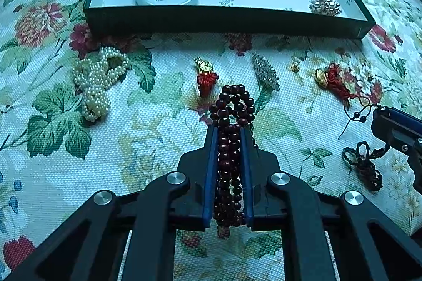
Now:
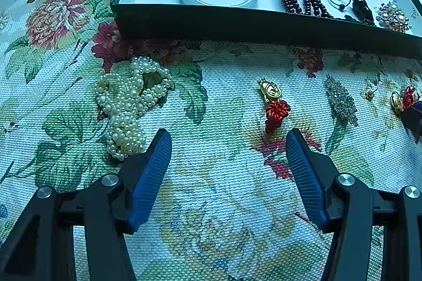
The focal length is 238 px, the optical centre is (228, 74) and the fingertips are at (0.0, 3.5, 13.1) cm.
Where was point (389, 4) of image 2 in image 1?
out of view
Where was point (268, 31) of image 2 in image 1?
[205, 22]
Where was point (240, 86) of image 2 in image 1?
[180, 64]
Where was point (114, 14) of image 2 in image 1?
[86, 16]
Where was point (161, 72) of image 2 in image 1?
[121, 56]
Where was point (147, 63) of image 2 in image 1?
[111, 50]
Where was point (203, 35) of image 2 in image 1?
[153, 29]
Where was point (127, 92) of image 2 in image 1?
[96, 71]
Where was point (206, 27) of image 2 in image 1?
[156, 22]
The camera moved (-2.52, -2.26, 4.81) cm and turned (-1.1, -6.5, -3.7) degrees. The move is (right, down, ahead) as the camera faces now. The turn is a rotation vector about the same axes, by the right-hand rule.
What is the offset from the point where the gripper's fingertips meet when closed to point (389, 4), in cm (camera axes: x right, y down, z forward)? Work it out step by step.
Same point in image 1: out of view, so can't triangulate
Depth by eye ≈ 23.3 cm
Right of the camera ≈ 19.6 cm
Down from the camera ≈ -8.6 cm
From the fingertips = (right, down, depth) - fingertips = (19.6, -8.6, 23.3) - (0.0, 3.5, 13.1) = (19.6, -12.1, 10.2) cm
Would closing now pinch that exact spot? no
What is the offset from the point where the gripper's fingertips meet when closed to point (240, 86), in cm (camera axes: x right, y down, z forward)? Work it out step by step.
Same point in image 1: (180, 64)
Lens distortion: small
Corrected for the turn = (180, 64) rotated by (1.1, 6.5, 3.7) degrees = (208, 57)
Shift in x = 208 - 240 = -32 px
Pixels from centre = 208 - 228 = -20 px
Depth = (focal length * move right - pixels from centre * move ahead) / shift = (238 * (-2.52) - (-20) * 4.81) / (-32) = (-599.76 - (-96.2)) / (-32) = -503.56 / (-32) = 15.7 cm
Right of the camera = (x - centre x) * depth / focal length = (240 - 228) * 15.7 / 238 = 0.8 cm
Down from the camera = (y - centre y) * depth / focal length = (86 - 74) * 15.7 / 238 = 0.8 cm
From the fingertips = (right, down, depth) - fingertips = (0.8, 0.8, 15.7) - (0.0, 3.5, 13.1) = (0.8, -2.7, 2.6) cm
Would closing now pinch that exact spot? no
